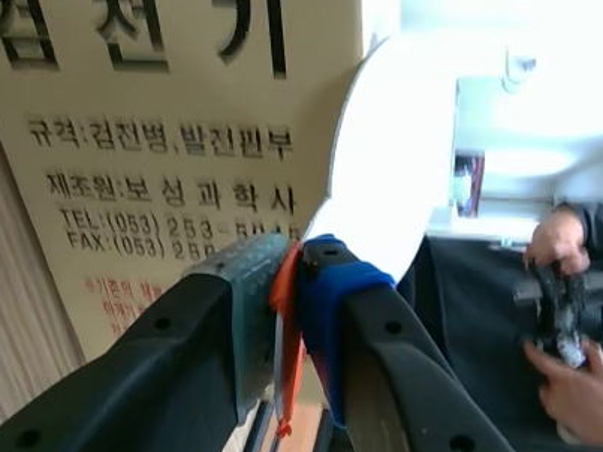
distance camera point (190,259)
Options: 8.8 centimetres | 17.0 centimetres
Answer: 17.0 centimetres
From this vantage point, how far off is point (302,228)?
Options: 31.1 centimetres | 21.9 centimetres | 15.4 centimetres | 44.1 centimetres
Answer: 15.4 centimetres
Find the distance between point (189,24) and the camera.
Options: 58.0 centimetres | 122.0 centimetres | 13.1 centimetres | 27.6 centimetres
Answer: 13.1 centimetres
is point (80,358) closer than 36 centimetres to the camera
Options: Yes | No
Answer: Yes
